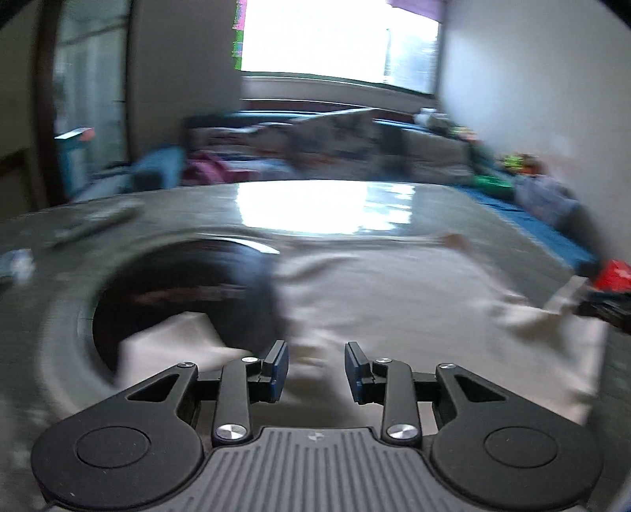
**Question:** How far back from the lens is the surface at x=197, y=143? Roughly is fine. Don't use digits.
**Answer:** one hundred fifty centimetres

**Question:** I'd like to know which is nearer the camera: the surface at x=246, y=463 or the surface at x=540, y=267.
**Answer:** the surface at x=246, y=463

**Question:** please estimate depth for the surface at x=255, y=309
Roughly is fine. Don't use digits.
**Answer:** twenty-seven centimetres

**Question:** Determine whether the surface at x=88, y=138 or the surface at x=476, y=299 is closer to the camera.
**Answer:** the surface at x=476, y=299

